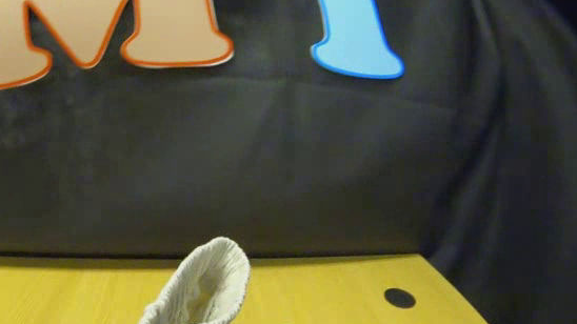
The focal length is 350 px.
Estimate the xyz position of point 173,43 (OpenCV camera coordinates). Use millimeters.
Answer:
(-149, -207, 465)

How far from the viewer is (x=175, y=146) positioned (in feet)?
1.654

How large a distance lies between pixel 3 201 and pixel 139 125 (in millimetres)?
280

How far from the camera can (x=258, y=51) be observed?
520 millimetres

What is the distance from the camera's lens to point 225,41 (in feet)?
1.624

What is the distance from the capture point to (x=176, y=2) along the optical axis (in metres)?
0.451

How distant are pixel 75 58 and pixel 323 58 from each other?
1.272 ft

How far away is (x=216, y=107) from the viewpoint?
1.684 ft

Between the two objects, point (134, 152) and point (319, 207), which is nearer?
point (134, 152)

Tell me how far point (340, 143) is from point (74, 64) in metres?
0.448

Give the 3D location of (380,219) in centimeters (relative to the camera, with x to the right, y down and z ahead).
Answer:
(19.0, 11.5, 66.5)

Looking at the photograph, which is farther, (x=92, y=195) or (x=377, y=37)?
(x=377, y=37)

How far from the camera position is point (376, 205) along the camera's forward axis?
2.146 ft

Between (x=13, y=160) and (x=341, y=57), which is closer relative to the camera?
(x=13, y=160)

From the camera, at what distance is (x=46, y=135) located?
424 millimetres

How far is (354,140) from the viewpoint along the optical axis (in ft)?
1.987

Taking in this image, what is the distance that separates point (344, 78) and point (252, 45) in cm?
16.6

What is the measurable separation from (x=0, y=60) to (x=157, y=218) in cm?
39.8

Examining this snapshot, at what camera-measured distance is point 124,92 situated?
457mm

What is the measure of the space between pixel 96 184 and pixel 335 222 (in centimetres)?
43.1

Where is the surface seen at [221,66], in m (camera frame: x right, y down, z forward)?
(-0.088, -0.167, 0.502)
